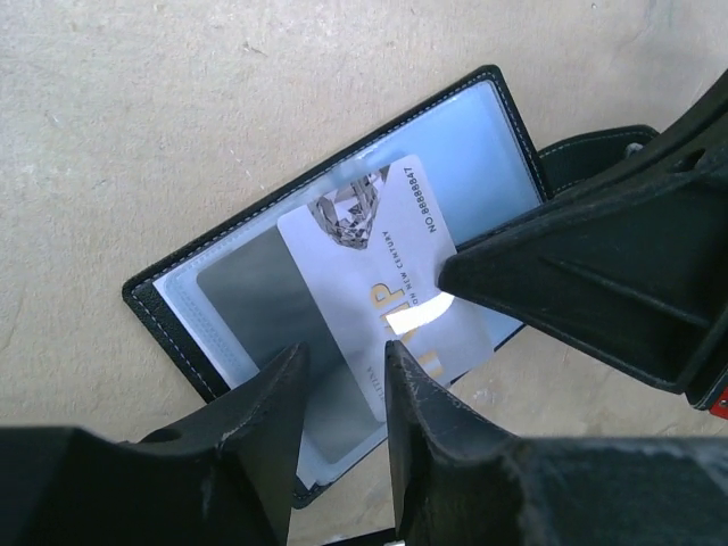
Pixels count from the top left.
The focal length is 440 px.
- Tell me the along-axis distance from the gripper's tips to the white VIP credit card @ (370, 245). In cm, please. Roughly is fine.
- About 3 centimetres.
